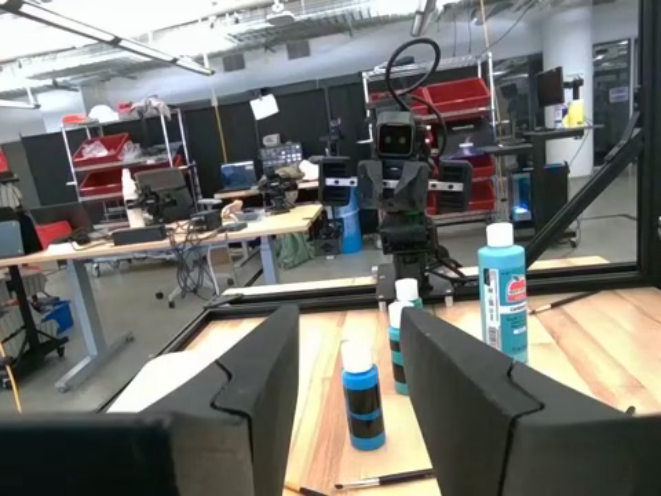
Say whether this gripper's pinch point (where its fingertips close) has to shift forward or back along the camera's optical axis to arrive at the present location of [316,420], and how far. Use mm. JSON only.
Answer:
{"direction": "forward", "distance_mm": 356}

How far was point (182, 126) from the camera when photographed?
186.99 inches

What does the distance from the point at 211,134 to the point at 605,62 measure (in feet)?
13.359

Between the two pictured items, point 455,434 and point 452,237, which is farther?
point 452,237

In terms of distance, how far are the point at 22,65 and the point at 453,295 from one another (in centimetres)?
569.1

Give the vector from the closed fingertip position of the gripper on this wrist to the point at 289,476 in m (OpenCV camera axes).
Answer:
(-0.042, 0.181, 0.279)

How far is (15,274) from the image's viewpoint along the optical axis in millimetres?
2607

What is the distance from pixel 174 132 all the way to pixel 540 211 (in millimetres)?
3773

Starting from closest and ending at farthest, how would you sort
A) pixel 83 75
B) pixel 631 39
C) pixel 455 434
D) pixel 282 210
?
pixel 455 434 < pixel 282 210 < pixel 631 39 < pixel 83 75

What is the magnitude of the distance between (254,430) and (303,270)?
12.927 ft

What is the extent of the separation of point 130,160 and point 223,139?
1070mm

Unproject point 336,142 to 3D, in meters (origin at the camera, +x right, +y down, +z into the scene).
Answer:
(0.057, -1.089, 4.633)

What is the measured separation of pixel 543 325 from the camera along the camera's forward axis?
61.3 centimetres

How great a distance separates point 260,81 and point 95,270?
291.0cm

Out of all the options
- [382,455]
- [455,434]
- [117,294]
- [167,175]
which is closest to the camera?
[455,434]

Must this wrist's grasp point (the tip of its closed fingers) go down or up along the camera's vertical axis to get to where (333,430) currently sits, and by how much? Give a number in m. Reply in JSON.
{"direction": "down", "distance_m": 0.163}

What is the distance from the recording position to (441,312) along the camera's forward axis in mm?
706

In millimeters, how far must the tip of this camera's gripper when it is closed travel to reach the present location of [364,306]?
661

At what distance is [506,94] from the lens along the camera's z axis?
4.505 meters

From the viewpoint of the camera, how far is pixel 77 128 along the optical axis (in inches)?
194.93

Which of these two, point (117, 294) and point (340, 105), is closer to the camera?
point (117, 294)

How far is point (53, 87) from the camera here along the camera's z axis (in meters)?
4.930

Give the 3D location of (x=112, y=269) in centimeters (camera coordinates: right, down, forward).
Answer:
(-257.7, 25.1, 513.4)

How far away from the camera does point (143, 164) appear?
4804 millimetres

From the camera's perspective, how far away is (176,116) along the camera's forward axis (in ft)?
15.724

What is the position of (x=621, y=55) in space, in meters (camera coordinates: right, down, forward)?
(2.869, -1.897, 4.502)

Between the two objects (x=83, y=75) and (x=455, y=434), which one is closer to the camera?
(x=455, y=434)
